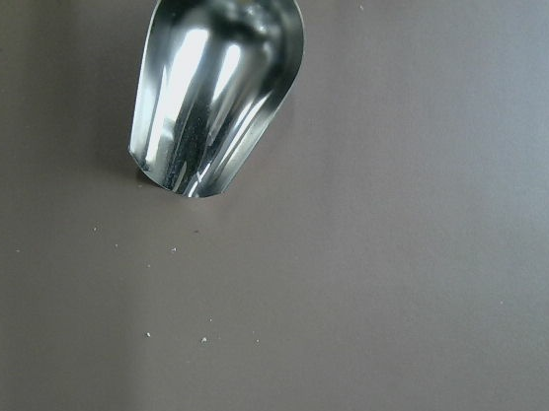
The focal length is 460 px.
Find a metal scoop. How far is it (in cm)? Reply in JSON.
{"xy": [221, 63], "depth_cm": 29.5}
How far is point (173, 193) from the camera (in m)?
0.321
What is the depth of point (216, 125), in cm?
29.8
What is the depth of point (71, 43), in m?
0.315
